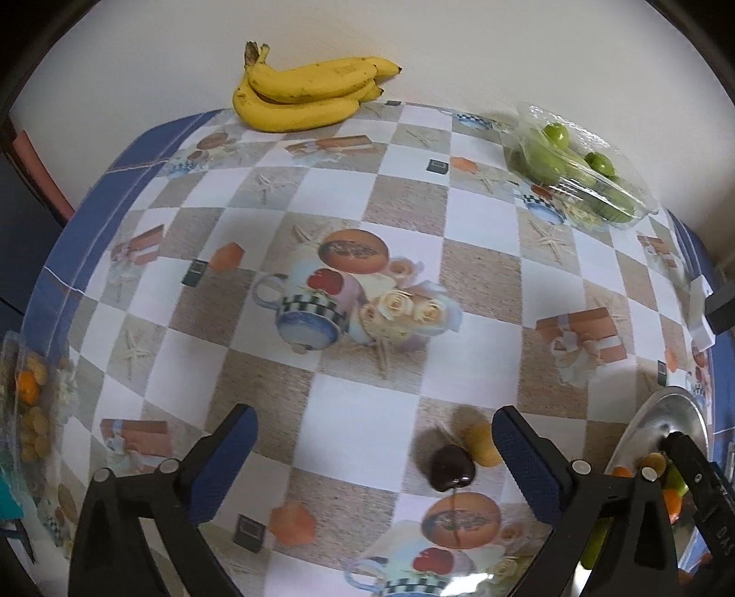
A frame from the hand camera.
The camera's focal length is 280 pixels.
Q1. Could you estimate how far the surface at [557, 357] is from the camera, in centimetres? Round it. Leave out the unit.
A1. 17

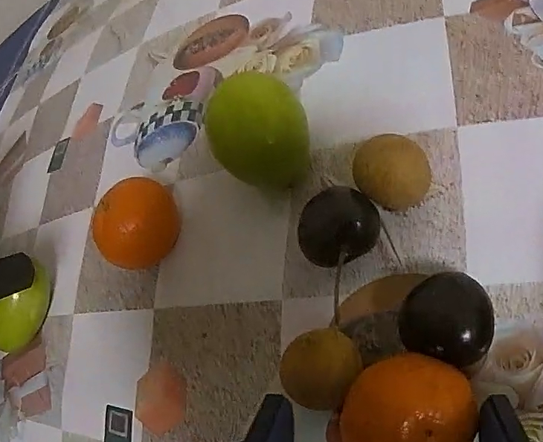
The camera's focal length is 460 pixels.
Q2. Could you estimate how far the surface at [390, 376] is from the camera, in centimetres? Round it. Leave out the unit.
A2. 11

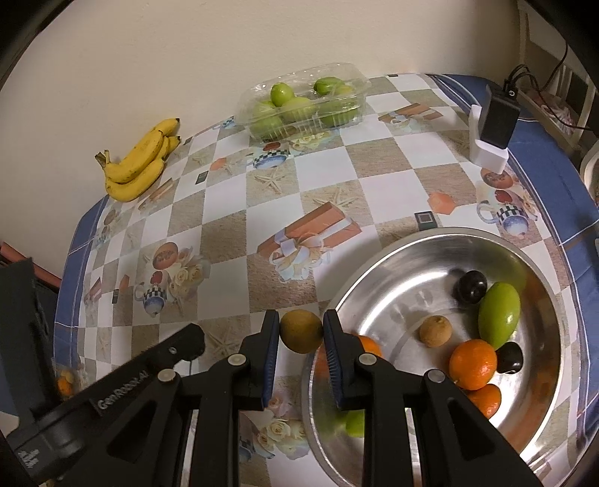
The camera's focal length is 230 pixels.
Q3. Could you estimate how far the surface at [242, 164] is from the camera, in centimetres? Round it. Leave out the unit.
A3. 30

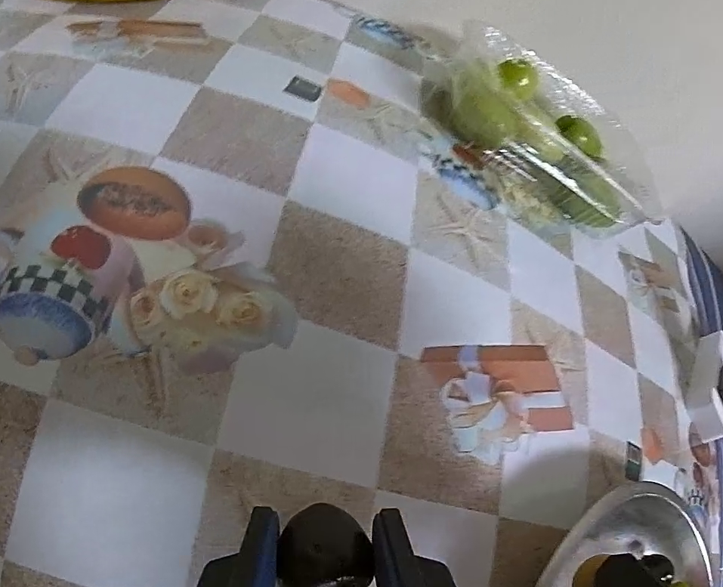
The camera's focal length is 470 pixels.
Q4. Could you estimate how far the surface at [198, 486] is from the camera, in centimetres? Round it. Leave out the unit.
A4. 14

